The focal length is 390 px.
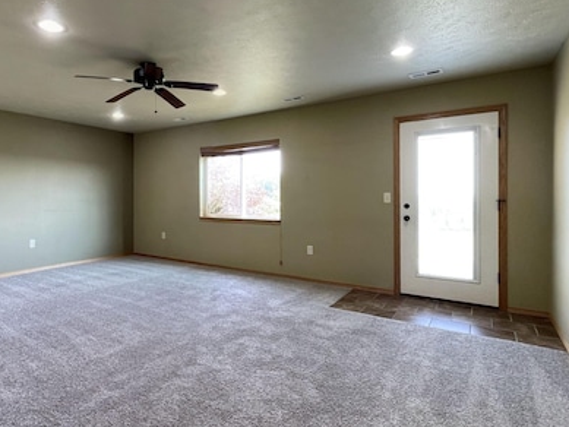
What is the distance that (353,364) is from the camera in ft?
9.00

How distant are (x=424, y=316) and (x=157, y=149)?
16.1 feet

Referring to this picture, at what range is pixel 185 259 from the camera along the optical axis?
20.8 ft

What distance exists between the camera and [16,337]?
9.12 feet

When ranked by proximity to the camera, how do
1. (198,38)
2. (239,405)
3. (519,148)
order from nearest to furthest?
(239,405) → (198,38) → (519,148)

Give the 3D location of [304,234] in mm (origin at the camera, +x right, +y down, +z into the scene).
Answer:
(231, 275, 5306)

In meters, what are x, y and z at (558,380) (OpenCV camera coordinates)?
(1.62, 1.01, 2.72)

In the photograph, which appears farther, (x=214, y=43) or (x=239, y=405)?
(x=214, y=43)

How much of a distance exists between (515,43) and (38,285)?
539 centimetres

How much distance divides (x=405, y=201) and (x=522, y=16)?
211 cm

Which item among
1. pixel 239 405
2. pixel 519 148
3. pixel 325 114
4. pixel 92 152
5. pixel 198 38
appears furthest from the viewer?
pixel 92 152

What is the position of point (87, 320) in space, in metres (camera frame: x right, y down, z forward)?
(-1.75, 0.96, 3.22)

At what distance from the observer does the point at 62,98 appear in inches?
165

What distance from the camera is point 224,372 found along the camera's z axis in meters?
2.48

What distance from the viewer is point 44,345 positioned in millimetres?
2666

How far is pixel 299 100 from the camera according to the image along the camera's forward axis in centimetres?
489

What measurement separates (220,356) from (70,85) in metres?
3.12

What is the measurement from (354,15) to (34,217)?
509cm

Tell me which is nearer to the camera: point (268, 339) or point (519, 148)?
point (268, 339)

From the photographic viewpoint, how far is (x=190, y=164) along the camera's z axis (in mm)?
6239

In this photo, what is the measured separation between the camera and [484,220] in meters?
4.26

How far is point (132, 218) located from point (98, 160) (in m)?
1.28
